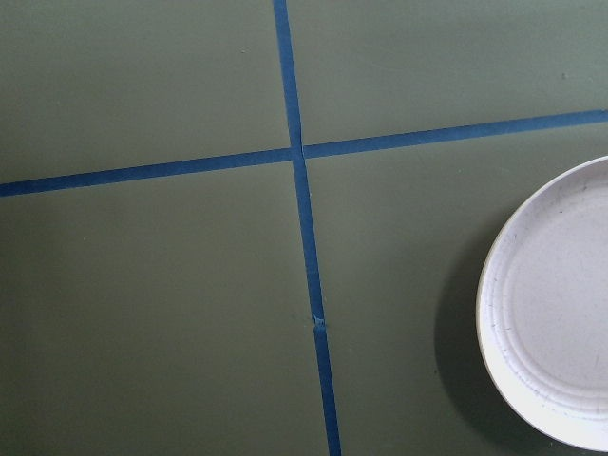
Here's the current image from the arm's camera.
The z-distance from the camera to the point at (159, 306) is 35 cm.
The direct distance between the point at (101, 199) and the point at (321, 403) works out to 24 cm.
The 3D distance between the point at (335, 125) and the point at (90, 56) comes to 19 cm.
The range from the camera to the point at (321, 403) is 36 cm.
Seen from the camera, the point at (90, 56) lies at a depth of 33 cm.
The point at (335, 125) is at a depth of 33 cm.
